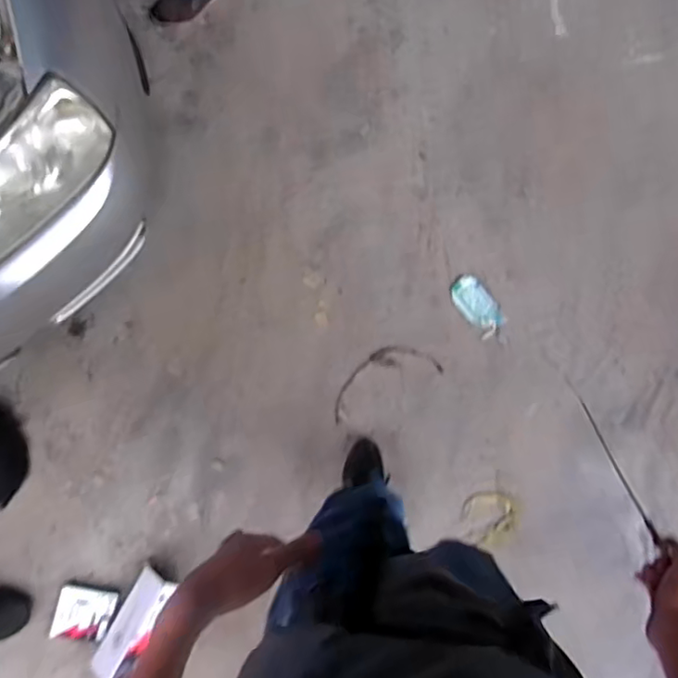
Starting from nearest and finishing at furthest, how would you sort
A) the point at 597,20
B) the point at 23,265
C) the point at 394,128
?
the point at 23,265 < the point at 394,128 < the point at 597,20

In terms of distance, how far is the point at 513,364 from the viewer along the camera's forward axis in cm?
158.4

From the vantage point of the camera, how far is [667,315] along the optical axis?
1641 mm

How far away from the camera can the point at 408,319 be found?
160.1 cm

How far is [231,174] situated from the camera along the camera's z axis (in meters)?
1.68

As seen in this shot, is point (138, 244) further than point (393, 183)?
No

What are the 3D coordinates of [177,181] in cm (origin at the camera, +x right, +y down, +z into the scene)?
(-46.6, -45.6, 166.0)

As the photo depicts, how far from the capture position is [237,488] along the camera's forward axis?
1487 millimetres

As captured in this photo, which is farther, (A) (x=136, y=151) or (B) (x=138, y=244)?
(A) (x=136, y=151)

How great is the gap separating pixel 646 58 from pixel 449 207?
860mm

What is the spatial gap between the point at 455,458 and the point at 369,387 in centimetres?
28.3

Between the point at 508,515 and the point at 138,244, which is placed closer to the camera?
the point at 138,244

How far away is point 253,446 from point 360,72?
1.21 meters

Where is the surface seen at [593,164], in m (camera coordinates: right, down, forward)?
(0.726, -0.499, 1.631)

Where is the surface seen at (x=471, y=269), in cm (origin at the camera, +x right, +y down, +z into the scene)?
(36.9, -19.3, 161.7)

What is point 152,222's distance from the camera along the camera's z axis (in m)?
1.60

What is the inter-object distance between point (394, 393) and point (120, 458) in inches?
27.68

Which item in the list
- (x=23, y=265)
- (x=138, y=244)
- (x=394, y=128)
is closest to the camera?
(x=23, y=265)

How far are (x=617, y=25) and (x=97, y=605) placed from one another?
2222 mm

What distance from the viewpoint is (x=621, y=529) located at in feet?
4.90

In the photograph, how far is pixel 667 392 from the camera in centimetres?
158.6

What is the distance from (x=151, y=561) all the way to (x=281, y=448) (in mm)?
387

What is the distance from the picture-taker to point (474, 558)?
0.90 meters
